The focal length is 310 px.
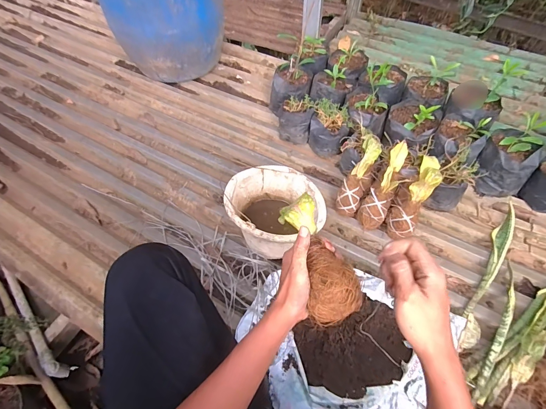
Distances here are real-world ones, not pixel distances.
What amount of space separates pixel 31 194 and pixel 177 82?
0.690 m

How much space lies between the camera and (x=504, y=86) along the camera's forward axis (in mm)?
1228

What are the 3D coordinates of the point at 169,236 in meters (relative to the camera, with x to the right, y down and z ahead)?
(-0.307, 0.094, 0.914)

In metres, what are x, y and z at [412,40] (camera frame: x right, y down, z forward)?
(0.660, -0.774, 1.457)

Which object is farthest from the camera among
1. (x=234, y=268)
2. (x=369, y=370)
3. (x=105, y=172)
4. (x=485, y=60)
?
(x=485, y=60)

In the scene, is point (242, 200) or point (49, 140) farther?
point (49, 140)

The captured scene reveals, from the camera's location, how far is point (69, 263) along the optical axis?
0.854 metres

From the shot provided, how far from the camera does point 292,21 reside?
5.283 ft

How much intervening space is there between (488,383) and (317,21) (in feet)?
4.060

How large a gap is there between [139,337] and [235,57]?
1.313 metres

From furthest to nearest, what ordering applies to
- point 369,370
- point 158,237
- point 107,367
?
point 158,237 > point 369,370 > point 107,367

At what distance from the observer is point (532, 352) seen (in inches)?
25.75

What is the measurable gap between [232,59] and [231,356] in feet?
4.391

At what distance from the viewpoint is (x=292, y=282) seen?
0.410 m

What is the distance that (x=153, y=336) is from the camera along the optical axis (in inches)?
17.37

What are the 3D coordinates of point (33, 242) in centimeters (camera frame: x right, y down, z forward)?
(-69.1, 11.1, 89.2)

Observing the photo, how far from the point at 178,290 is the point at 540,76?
1647mm

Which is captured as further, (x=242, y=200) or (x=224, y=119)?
(x=224, y=119)

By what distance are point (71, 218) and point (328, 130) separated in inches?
32.92

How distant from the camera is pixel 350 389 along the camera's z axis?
2.059 ft

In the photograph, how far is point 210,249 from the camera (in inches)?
33.95

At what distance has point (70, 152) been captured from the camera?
43.60 inches

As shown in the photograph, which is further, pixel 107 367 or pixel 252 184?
pixel 252 184
